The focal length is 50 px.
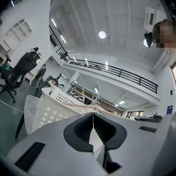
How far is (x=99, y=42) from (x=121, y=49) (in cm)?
218.0

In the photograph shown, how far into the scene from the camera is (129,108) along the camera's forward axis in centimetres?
466.5

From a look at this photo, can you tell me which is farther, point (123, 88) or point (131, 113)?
point (131, 113)

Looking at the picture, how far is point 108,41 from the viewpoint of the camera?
11.589 feet

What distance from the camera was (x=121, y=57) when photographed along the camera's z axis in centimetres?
344.2

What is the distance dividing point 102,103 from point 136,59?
6.028 metres

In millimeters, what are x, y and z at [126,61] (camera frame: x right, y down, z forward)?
(3069, -2109, 3222)

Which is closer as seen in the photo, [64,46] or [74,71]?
[74,71]

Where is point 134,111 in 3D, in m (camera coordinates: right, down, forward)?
(4.647, 2.398, 3.781)

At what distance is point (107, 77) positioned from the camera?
2.797 m

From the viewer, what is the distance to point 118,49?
11.851 feet

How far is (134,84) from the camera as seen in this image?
2053mm

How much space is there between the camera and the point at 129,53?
10.382 ft

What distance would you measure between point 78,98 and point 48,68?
4.543 m

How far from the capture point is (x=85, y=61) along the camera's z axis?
171.00 inches

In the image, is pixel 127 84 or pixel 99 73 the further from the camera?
pixel 99 73

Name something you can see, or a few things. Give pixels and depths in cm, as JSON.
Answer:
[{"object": "basket", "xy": [49, 110], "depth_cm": 10.1}]

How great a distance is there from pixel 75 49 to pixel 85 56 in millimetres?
1755
